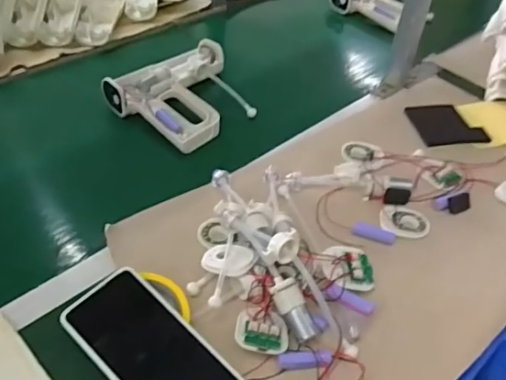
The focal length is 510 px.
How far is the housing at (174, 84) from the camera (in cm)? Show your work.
Opposite edges: (111, 110), (222, 49)
Physical size ≈ 20.0 cm
Apparent size = √((222 - 111)² + (110 - 49)²) = 127 px
Distance from the camera = focal length × physical size / apparent size = 510 × 20.0 / 127 = 80.3 cm
